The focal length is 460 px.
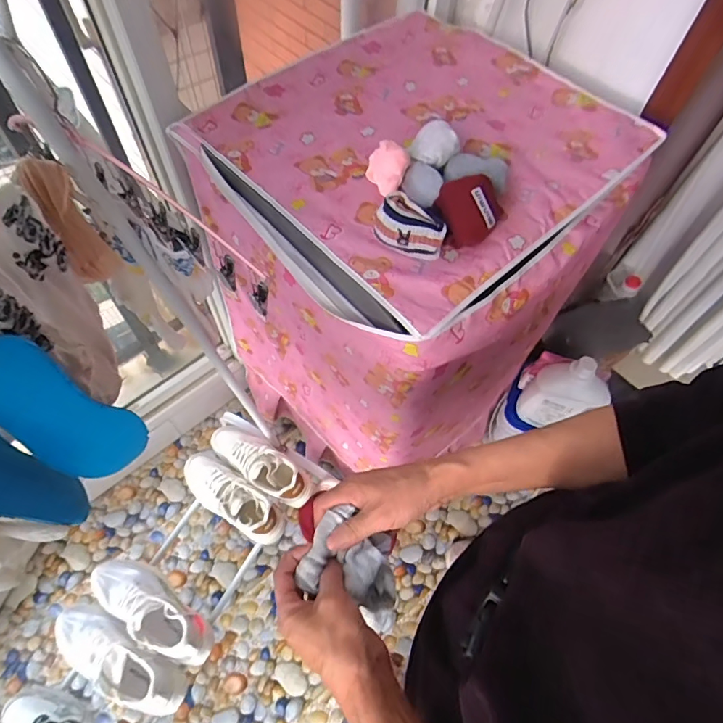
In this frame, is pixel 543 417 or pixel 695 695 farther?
pixel 543 417

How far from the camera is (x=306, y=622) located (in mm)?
382

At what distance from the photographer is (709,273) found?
1235 millimetres

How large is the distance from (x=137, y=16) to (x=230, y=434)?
810 mm

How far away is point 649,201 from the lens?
4.016 feet

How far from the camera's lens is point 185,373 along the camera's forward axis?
124.3 cm

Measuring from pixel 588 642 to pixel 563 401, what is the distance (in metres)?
0.90

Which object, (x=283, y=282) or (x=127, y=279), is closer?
(x=127, y=279)

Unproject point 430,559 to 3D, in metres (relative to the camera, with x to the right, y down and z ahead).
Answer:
(0.181, 0.533, 1.230)

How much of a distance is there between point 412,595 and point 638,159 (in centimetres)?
105.2

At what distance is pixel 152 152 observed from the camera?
79.0cm

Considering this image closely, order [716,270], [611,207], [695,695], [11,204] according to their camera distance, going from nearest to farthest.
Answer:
[695,695]
[11,204]
[611,207]
[716,270]

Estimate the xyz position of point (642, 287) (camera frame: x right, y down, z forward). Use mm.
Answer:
(789, -207, 1356)

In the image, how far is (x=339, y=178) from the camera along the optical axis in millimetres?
664

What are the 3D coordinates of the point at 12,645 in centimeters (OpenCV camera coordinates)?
(-86.4, 70.4, 107.0)

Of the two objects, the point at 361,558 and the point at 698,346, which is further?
the point at 698,346

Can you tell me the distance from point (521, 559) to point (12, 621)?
135.2 cm

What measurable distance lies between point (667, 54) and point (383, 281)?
103.1 cm

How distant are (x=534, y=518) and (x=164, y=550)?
110.9 cm

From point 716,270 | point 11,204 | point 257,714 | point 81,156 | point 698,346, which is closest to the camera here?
point 11,204

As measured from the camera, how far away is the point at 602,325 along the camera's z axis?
130.2 centimetres

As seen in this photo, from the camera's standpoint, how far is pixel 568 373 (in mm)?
1062

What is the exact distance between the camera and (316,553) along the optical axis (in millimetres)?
437
